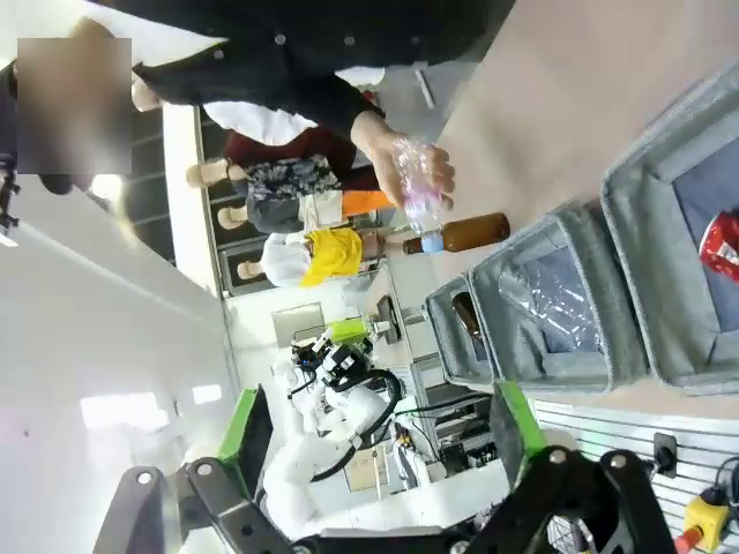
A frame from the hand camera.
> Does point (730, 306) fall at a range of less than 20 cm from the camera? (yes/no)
No.
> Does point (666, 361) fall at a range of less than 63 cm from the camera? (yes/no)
Yes.
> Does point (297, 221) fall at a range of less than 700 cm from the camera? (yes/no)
Yes.
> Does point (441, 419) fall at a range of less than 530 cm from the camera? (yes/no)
Yes.
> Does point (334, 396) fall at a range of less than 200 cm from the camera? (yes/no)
Yes.
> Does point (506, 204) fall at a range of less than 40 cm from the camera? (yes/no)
No.
